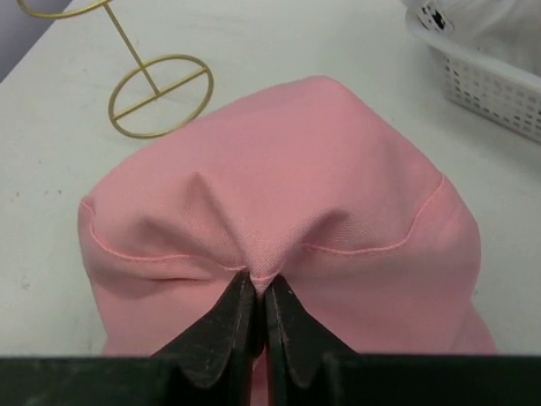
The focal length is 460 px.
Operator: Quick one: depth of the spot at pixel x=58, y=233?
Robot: 0.512 m.
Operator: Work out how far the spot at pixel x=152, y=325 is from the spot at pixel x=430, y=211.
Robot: About 0.109 m.
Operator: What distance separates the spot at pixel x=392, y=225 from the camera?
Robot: That's 0.150 m.
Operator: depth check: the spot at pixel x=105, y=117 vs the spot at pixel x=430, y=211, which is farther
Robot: It's the spot at pixel x=105, y=117.
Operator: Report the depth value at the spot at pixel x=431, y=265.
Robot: The spot at pixel x=431, y=265 sits about 0.161 m away.
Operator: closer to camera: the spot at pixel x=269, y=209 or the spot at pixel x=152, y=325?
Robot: The closer one is the spot at pixel x=269, y=209.
